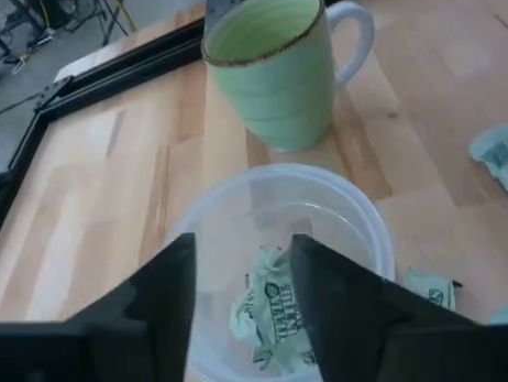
The move that takes the tool tip to the green mug at (275, 67), in its own frame, is three centimetres right, five centimetres up and fourteen centimetres forward.
Along where the gripper points, the separation between its tips and the green packet at (269, 309) is three centimetres.
The lateral correction needed for the green packet at (269, 309) is to the right.
